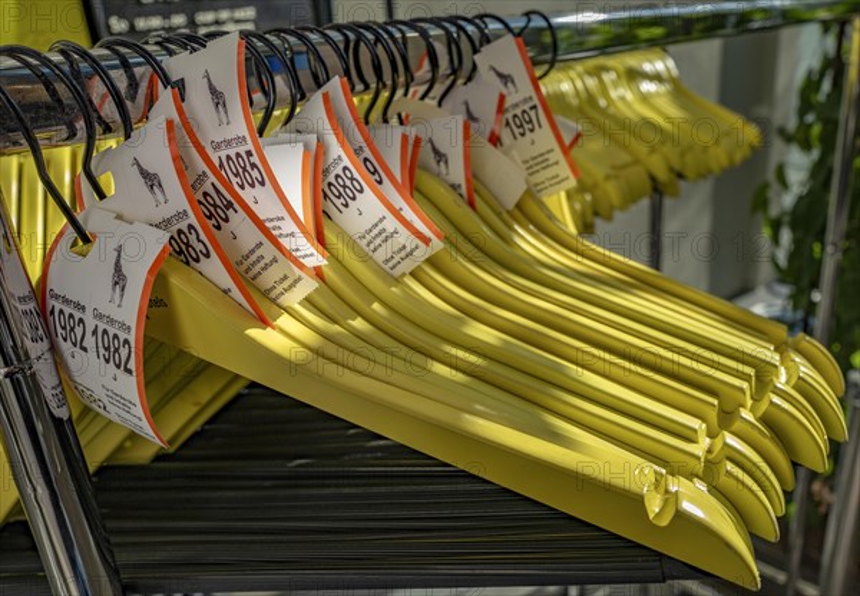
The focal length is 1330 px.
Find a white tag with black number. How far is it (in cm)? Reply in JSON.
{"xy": [103, 313], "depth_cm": 65.8}
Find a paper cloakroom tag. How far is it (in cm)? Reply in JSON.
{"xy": [237, 136], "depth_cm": 68.5}
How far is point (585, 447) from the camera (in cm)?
68.2
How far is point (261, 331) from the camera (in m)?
0.698
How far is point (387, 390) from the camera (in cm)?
69.3
